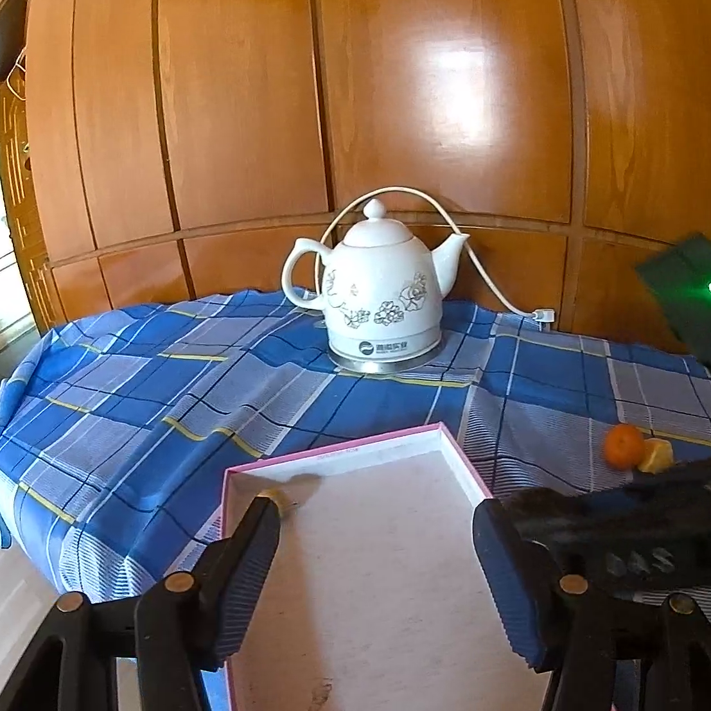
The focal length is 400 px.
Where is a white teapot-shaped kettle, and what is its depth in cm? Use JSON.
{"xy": [383, 289], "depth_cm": 42.6}
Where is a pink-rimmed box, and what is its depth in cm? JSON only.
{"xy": [376, 667], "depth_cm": 19.5}
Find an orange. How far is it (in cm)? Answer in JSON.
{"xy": [625, 444], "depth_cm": 30.1}
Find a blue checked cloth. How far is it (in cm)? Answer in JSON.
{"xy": [105, 449], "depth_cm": 38.7}
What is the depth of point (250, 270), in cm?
73.0
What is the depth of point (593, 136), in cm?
39.1
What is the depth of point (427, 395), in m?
0.424
